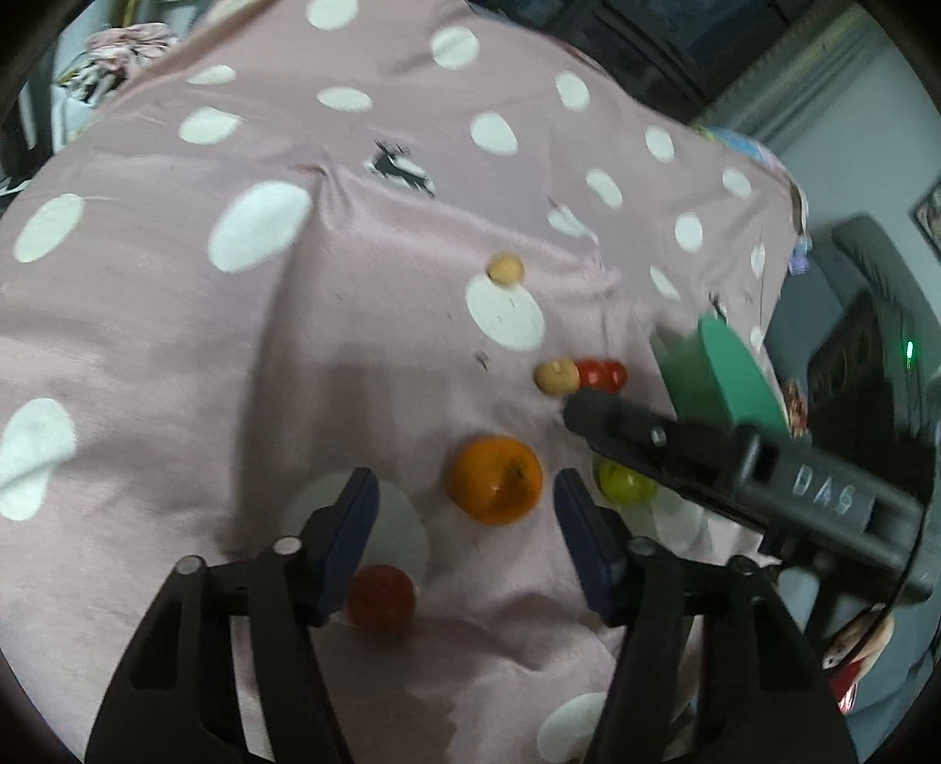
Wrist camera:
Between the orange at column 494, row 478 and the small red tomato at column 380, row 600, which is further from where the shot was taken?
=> the orange
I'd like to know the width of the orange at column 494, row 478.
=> 1.6 in
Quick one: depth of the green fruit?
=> 7.7 in
